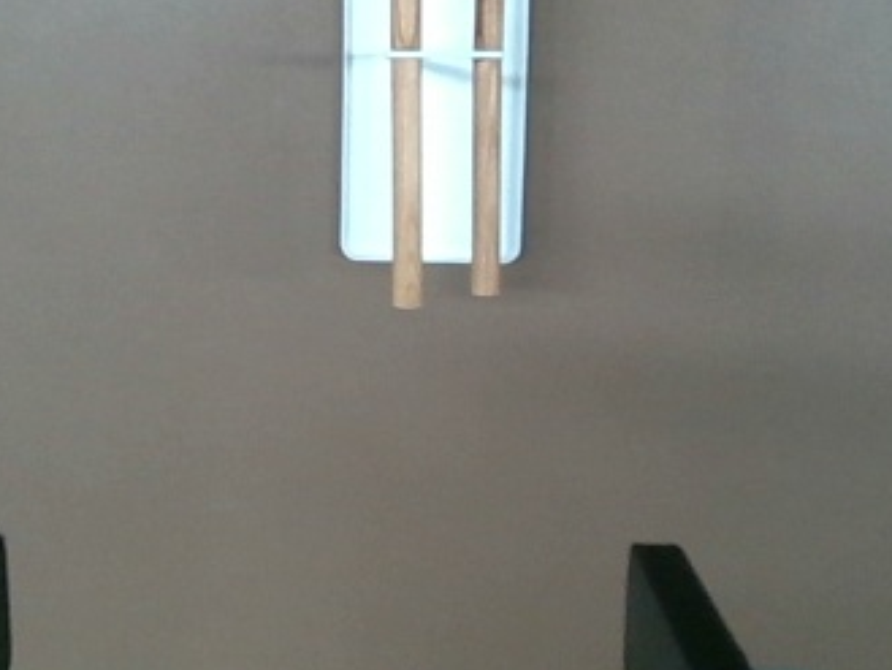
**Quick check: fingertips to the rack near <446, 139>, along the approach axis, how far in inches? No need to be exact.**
17 in

